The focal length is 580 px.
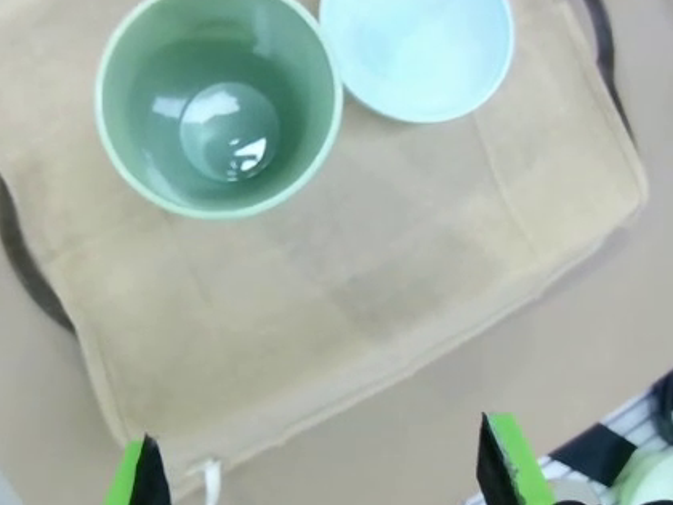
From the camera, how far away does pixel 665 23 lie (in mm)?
395

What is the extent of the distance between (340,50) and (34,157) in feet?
0.646

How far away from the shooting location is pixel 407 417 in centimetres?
39.9

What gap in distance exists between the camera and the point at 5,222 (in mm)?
306

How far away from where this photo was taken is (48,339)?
1.146 ft

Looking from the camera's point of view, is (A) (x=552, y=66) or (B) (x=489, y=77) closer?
(B) (x=489, y=77)

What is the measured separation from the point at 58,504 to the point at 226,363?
6.84 inches

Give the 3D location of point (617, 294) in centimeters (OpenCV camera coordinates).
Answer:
(21.8, 3.2, 41.6)

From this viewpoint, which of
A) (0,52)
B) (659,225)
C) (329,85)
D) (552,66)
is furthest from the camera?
(659,225)

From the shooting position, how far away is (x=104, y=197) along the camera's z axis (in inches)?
13.36

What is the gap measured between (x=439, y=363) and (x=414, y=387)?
2.4 centimetres

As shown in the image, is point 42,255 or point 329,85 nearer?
point 329,85

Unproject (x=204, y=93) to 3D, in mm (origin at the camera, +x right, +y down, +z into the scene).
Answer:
(-78, -95, 335)

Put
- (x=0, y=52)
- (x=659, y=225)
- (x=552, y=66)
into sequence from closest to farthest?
(x=0, y=52) → (x=552, y=66) → (x=659, y=225)

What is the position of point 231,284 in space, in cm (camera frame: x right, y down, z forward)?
(-6.6, 2.0, 36.2)

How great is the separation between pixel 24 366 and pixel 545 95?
1.310 feet

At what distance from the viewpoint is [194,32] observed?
233 mm

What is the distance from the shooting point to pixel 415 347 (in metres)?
0.390

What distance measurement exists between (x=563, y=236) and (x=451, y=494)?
20.8 centimetres

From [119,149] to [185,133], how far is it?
15.1 centimetres

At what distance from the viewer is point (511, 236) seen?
377 millimetres

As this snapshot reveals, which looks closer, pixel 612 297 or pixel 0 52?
pixel 0 52

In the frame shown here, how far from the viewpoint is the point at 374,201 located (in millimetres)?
366
